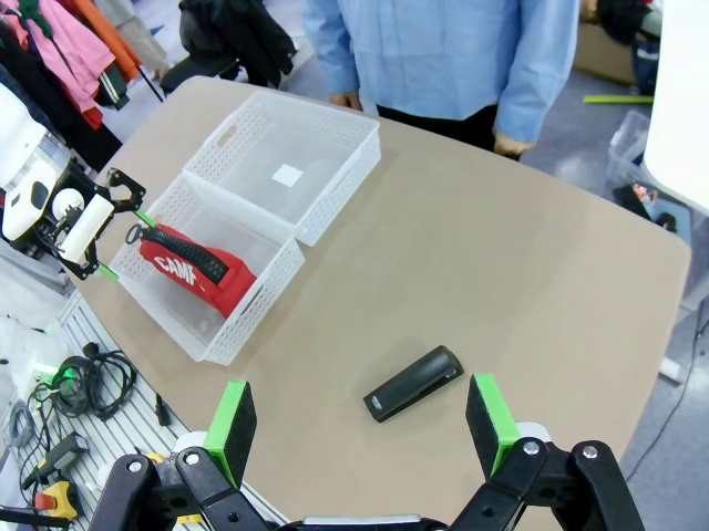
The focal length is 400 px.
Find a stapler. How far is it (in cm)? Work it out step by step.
Location: (413, 383)
Edges: (369, 411), (456, 356)
Apparent span = sqrt((456 - 369)**2 + (411 - 356)**2) = 103 px
Physical span ~ 11.6 cm
Distance from the camera = focal length * physical span / apparent span = 400 * 11.6 / 103 = 45.0 cm
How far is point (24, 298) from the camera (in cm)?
152.5
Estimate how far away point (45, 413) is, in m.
0.73
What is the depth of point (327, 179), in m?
0.65
